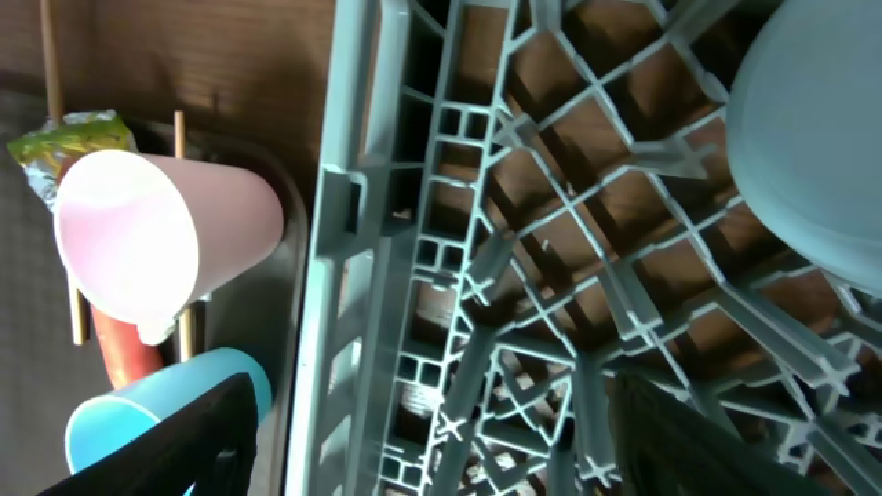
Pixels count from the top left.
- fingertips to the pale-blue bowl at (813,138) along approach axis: 2.3 inches.
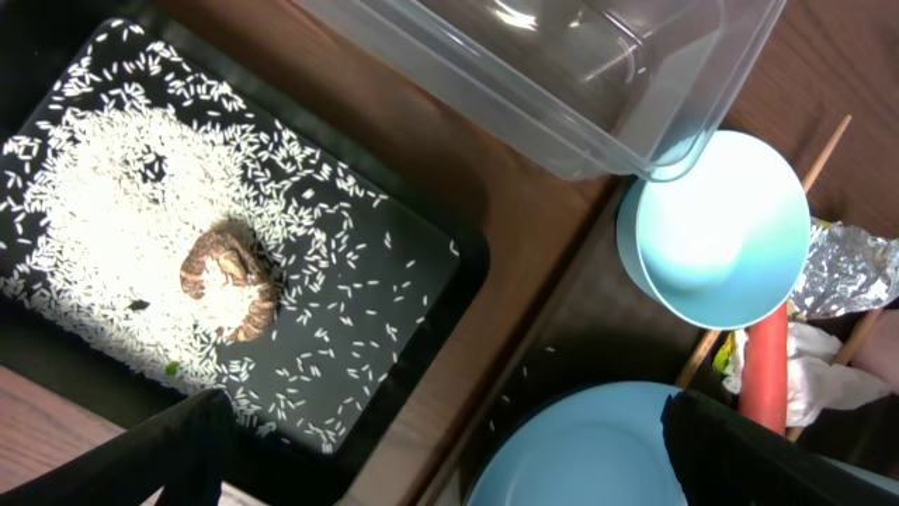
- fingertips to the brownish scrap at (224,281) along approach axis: 5.6 inches.
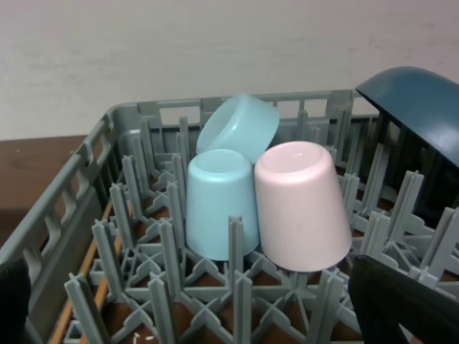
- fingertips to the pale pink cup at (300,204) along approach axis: 4.6 inches.
